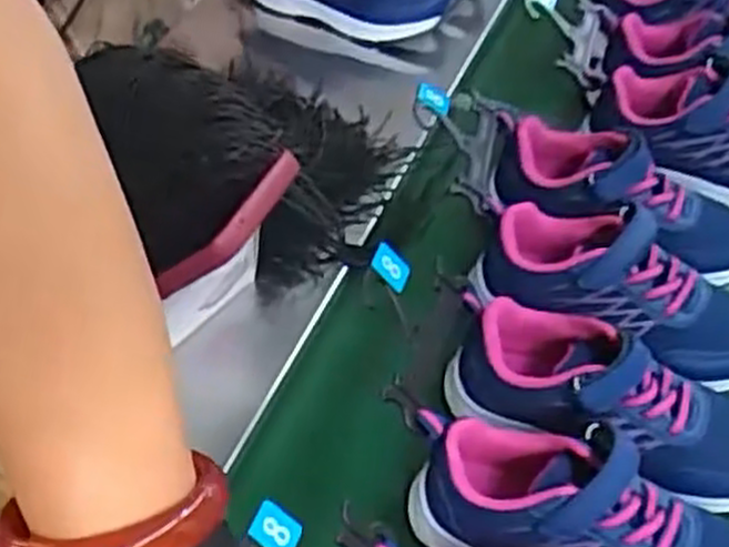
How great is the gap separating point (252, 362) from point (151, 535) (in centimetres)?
29.2

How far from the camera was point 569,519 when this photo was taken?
0.417 meters

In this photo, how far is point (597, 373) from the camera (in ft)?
1.555

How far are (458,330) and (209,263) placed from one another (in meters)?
0.170

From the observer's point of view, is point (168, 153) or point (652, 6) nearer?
point (168, 153)

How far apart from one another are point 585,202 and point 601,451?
20.8cm

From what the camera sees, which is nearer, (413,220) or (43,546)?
(43,546)

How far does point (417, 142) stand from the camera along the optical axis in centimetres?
65.9

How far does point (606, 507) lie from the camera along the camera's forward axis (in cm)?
41.6

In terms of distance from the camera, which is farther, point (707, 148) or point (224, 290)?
point (707, 148)

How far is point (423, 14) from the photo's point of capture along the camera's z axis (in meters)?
0.736

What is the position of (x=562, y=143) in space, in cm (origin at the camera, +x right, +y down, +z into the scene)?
(12.7, -8.4, 64.4)

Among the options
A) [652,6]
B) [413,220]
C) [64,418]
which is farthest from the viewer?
[652,6]

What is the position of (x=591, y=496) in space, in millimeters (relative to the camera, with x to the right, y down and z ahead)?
(100, 102, 414)

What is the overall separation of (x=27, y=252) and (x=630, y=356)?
1.121 feet

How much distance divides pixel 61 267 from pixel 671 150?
1.726 ft

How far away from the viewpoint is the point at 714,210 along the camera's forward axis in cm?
62.9

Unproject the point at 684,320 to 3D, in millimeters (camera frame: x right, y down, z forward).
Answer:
(177, 30, 544)

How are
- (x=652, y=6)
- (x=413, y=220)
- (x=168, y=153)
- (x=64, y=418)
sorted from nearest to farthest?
1. (x=64, y=418)
2. (x=168, y=153)
3. (x=413, y=220)
4. (x=652, y=6)

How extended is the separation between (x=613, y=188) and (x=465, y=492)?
0.244 m

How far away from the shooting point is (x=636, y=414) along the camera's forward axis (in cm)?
48.2

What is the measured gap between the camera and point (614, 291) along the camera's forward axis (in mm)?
541

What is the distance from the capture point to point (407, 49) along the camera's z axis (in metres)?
0.766
